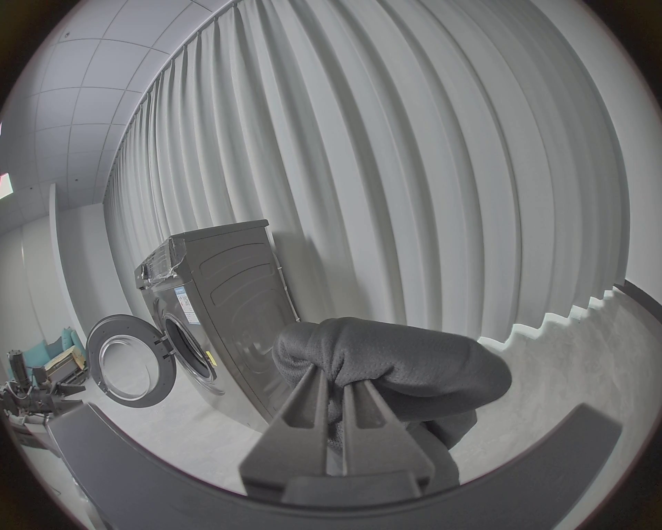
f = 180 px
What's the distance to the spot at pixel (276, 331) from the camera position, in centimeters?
64.9

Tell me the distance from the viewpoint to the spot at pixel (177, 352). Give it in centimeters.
62.6

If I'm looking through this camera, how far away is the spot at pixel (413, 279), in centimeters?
74.4

